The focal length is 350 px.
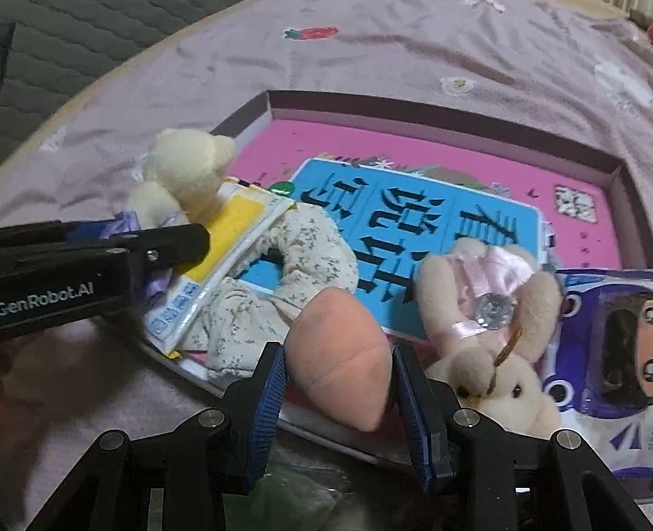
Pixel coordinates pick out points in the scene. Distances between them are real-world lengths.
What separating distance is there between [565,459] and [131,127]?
41.2cm

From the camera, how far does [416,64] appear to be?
1.022 feet

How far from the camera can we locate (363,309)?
120 mm

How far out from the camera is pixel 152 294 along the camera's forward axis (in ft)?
0.454

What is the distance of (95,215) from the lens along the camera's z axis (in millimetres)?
251

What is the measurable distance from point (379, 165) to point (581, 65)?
1.155 feet

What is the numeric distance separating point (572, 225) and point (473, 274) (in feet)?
0.358

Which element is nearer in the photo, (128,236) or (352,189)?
(128,236)

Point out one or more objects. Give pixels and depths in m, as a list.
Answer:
- small tan plush bunny (487, 322): 0.121 m
- floral fabric doll (292, 264): 0.158 m
- purple packet (628, 360): 0.090 m

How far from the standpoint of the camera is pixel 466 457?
0.063 metres

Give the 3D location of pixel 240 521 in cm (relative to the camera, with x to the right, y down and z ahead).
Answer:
(-2.8, 8.0, 8.5)

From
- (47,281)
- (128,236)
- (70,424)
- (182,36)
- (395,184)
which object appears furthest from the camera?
(182,36)

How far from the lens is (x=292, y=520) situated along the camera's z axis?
0.274 ft

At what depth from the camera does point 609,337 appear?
0.336ft

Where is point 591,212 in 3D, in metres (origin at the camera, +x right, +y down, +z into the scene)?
(0.179, -0.036, 0.182)

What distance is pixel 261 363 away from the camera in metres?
0.101

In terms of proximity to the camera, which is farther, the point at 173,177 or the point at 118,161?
the point at 118,161

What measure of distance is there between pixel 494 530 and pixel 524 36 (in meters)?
0.545
